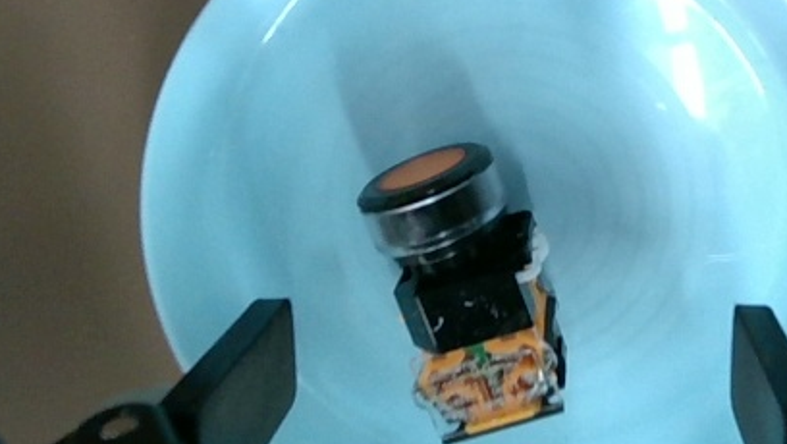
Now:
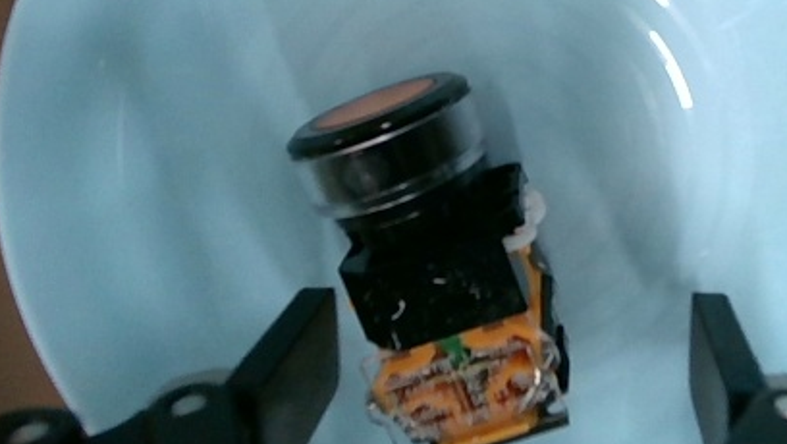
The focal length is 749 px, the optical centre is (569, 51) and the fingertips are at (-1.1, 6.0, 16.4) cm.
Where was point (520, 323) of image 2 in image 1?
[528, 335]
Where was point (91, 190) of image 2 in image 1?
[206, 218]
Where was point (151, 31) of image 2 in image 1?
[254, 105]
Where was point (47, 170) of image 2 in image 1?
[178, 208]
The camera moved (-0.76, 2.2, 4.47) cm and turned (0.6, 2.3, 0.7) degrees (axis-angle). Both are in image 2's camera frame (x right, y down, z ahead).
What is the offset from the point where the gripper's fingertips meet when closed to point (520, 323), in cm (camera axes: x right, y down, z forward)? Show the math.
Match in image 1: (528, 335)
Lens distortion: small
Corrected for the turn = (528, 335) rotated by (-0.6, -2.3, -0.7) degrees = (501, 346)
Parallax in y = 346 − 323 = 23 px
Pixels from centre = 346 − 51 = 295 px
Depth = (focal length × move down − pixels from centre × move ahead) / parallax = (749 × 2.2 − 295 × 4.47) / 23 = (1647.8 − 1318.65) / 23 = 329.15 / 23 = 14.3 cm
Right of the camera = (x − centre x) × depth / focal length = (520 − 569) × 14.3 / 749 = -0.9 cm
Down from the camera = (y − centre y) × depth / focal length = (323 − 51) × 14.3 / 749 = 5.2 cm
Offset = (right, down, depth) − fingertips = (-0.9, 5.2, 14.3) − (-1.1, 6.0, 16.4) = (0.2, -0.8, -2.1) cm
Between the fingers? yes
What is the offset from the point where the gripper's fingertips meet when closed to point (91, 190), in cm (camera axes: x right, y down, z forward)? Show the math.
Match in image 1: (206, 218)
Lens distortion: small
Corrected for the turn = (206, 218) rotated by (-0.6, -2.3, -0.7) degrees = (169, 235)
Parallax in x = 169 − 91 = 78 px
Pixels from centre = 169 − 569 = -400 px
Depth = (focal length × move right − pixels from centre × move ahead) / parallax = (749 × (-0.76) − (-400) × 4.47) / 78 = (-569.24 − (-1788)) / 78 = 1218.76 / 78 = 15.6 cm
Right of the camera = (x − centre x) × depth / focal length = (91 − 569) × 15.6 / 749 = -10.0 cm
Down from the camera = (y − centre y) × depth / focal length = (190 − 51) × 15.6 / 749 = 2.9 cm
Offset = (right, down, depth) − fingertips = (-10.0, 2.9, 15.6) − (-1.1, 6.0, 16.4) = (-8.9, -3.1, -0.8) cm
Between the fingers? no
